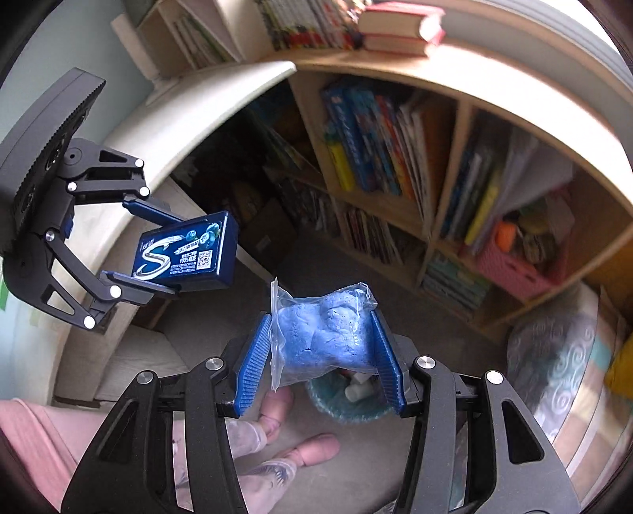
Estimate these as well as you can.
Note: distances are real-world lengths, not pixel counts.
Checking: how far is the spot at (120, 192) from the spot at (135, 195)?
Close to 0.013 metres.

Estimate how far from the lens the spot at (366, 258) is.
The camera is 0.908 metres from the spot at (366, 258).

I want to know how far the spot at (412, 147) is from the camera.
I'd estimate 0.339 metres.

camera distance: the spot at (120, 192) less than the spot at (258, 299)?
Yes

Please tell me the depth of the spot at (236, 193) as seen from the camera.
0.714 metres.

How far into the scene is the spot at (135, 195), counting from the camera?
It's about 0.136 metres away.

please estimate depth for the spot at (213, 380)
About 0.068 metres from the camera.

